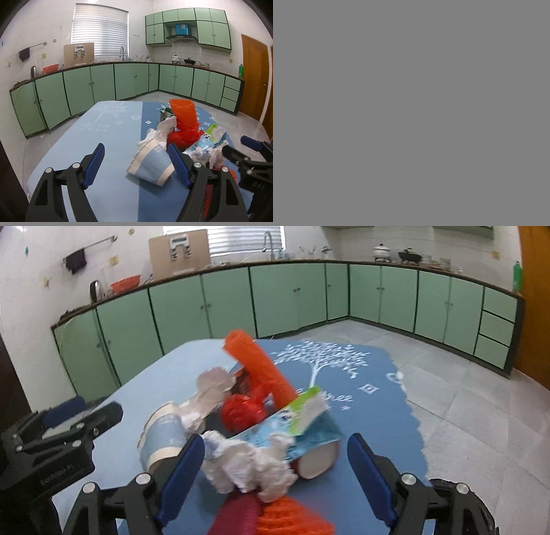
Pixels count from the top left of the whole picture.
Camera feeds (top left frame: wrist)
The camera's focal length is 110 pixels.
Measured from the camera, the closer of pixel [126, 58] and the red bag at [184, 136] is the red bag at [184, 136].
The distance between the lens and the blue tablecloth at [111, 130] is 335 millimeters.
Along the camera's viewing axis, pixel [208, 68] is 1683 millimeters out.
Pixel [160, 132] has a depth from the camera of 227 millimeters.
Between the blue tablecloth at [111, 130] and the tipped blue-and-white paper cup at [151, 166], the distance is 209 millimeters.
